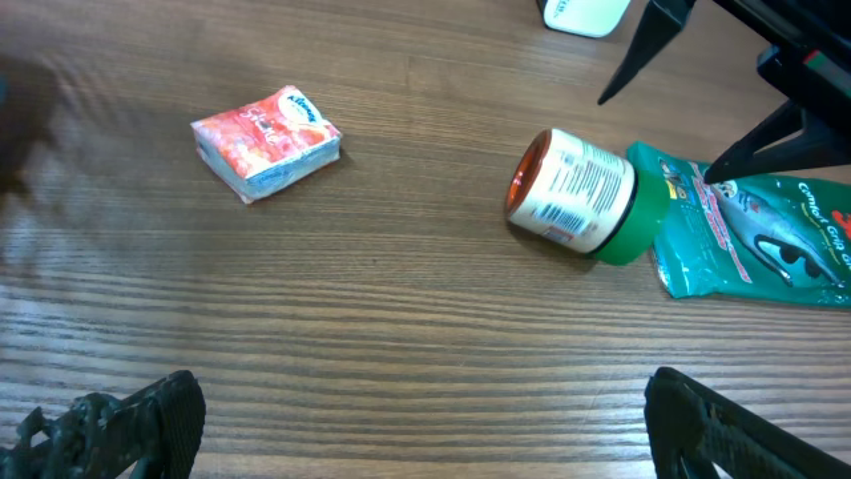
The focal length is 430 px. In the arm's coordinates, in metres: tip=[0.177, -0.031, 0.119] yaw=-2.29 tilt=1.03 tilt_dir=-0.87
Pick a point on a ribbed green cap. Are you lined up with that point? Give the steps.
Ribbed green cap: pixel (630, 241)
Going straight down, the gripper lands at: (354, 452)
Gap right in the image ≈ 0.152 m
Gap up in the image ≈ 0.118 m
Image right, in the arm's axes = (cos(yaw), sin(yaw)) = (cos(-2.29), sin(-2.29)) = (-0.659, -0.752)
Image up, in the arm's axes = (-sin(yaw), cos(yaw)) = (0.752, -0.659)
Move = gap right · image right + gap up · image up = 0.152 · (-0.659, -0.752) + 0.118 · (0.752, -0.659) = (-0.011, -0.192) m
New position = tip + move = (0.177, -0.031) + (-0.011, -0.192) = (0.166, -0.223) m
Distance to move = √((-0.011)² + (-0.192)²) = 0.192 m
Lined up (within 0.02 m)? 0.192 ≥ 0.02, so no
